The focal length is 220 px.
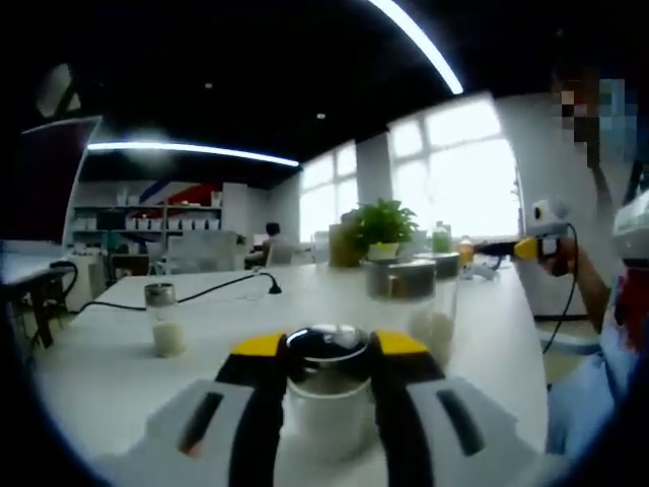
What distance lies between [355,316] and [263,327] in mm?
171

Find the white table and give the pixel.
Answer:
[101, 375]

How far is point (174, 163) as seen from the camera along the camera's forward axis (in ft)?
12.428

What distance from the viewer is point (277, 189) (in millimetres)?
5466

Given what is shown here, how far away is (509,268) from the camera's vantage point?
715mm

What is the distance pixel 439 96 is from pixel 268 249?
322.4 centimetres

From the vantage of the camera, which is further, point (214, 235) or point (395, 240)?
point (214, 235)

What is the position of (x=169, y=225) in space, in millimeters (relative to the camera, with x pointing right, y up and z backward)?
(-3679, 331, -3810)

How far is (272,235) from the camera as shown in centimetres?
307.9

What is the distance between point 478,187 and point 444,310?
97.09 inches

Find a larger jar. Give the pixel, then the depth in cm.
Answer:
(411, 299), 13.4 cm

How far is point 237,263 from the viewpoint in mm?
2832

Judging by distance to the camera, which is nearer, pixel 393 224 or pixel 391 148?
pixel 393 224

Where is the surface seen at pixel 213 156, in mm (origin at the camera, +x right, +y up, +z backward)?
(-2563, 1822, -3856)

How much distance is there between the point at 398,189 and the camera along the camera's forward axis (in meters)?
2.810

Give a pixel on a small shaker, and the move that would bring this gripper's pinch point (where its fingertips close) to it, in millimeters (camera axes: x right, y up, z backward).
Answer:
[162, 321], offset (-201, -47, -57)

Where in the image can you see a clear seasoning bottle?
[327,391]

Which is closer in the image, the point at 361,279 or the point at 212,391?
the point at 212,391

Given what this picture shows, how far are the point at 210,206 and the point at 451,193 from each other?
494.6 cm

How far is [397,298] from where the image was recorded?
137mm

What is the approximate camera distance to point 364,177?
3.232 meters
